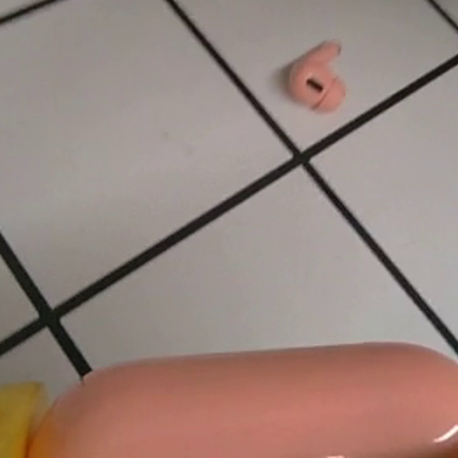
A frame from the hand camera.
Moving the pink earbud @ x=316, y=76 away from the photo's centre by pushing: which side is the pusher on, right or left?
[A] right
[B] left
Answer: [B]
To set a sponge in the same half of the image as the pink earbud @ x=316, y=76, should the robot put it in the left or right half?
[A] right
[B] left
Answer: [A]
